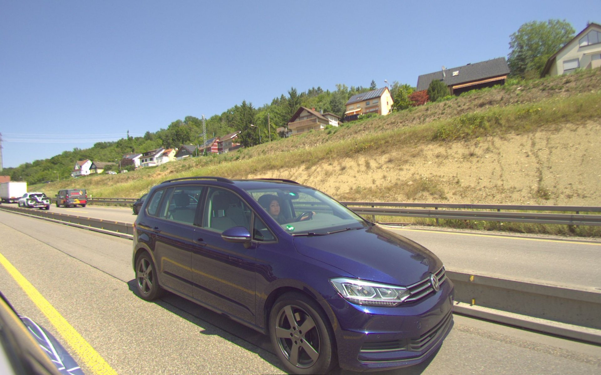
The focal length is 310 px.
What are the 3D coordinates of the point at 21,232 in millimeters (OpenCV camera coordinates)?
(-10946, 1789, 12478)

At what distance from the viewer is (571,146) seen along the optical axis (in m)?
15.1

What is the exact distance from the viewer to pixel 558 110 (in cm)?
1758

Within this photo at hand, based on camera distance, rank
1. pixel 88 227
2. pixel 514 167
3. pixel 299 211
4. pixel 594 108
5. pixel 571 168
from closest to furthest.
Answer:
pixel 299 211 < pixel 88 227 < pixel 571 168 < pixel 514 167 < pixel 594 108

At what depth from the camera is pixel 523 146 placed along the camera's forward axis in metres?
16.6

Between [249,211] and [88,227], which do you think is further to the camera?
[88,227]

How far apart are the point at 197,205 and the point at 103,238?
28.4ft

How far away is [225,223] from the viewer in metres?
5.83

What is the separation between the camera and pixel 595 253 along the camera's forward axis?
22.1 ft

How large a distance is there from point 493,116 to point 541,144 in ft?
14.9

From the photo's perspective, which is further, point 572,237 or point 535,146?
point 535,146

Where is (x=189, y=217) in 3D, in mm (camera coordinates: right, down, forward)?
(-1567, 453, 4604)

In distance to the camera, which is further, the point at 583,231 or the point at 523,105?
the point at 523,105

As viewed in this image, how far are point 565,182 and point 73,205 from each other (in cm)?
3876

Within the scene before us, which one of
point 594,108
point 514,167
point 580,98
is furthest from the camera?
point 580,98

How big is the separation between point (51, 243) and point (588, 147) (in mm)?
21834

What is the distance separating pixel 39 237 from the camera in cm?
1064

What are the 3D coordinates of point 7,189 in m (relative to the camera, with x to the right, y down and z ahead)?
(-51.28, 0.56, 55.60)

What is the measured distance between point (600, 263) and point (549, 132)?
1384cm

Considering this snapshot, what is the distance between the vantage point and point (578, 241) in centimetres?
838

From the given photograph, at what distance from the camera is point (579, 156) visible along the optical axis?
564 inches

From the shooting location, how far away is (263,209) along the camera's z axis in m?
4.53

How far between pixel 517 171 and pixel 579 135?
149 inches
